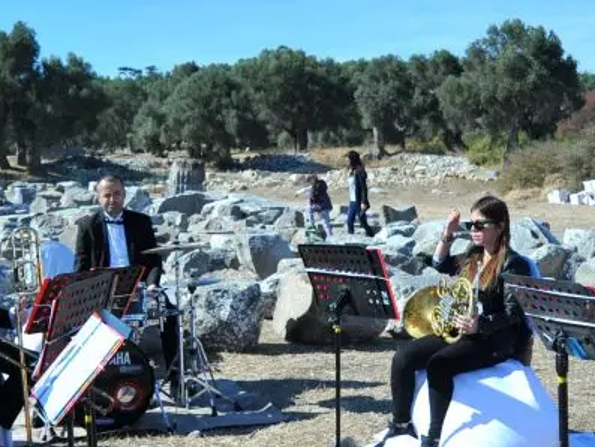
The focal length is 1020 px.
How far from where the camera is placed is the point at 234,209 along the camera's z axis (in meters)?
24.7

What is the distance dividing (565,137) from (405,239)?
21559 mm

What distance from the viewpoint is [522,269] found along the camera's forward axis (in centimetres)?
644

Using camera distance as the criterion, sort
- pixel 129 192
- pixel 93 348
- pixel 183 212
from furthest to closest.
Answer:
pixel 129 192, pixel 183 212, pixel 93 348

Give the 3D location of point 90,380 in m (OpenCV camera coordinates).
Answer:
(-0.91, 0.69, 4.52)

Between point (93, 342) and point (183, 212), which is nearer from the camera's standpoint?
point (93, 342)

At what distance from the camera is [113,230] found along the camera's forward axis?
8233 mm

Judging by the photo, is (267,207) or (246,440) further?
(267,207)

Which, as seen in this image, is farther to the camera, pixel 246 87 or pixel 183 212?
pixel 246 87

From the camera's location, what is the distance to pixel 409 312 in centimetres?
677

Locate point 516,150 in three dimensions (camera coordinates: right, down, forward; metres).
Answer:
(8.13, -2.71, 38.05)

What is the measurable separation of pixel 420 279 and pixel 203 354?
10.6ft

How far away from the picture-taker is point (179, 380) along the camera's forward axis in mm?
8411

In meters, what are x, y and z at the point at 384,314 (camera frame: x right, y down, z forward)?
(0.53, 0.55, 6.28)

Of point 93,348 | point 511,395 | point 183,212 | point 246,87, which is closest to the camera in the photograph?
point 93,348

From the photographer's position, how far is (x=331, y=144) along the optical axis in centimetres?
6042

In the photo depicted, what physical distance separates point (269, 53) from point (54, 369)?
53.5 metres

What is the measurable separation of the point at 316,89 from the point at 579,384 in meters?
49.1

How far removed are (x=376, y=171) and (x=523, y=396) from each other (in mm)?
38518

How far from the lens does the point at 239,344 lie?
10.6 meters

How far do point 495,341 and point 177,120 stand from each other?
4808 cm

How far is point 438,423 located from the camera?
21.2 ft

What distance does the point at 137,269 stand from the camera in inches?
247
